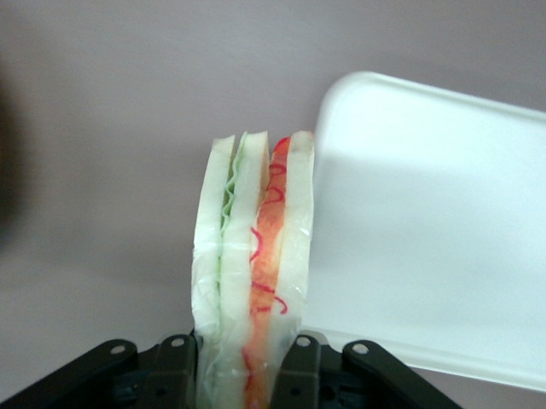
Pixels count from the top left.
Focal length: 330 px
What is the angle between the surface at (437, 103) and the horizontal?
approx. 2°
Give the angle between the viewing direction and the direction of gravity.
approx. 17°
